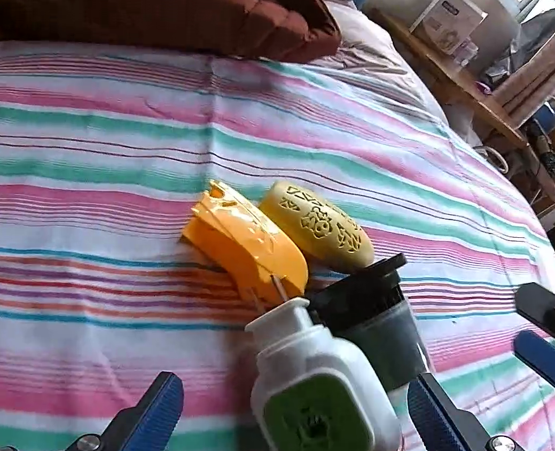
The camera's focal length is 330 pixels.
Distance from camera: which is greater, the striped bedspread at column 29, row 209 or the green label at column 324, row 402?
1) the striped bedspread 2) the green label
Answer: 1) the striped bedspread
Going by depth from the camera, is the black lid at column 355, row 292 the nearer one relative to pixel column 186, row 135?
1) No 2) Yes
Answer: 2) Yes
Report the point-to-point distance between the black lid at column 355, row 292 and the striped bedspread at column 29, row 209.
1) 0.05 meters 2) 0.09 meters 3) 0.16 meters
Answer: 3) 0.16 meters
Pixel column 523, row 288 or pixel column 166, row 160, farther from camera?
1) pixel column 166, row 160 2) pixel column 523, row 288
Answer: 1) pixel column 166, row 160
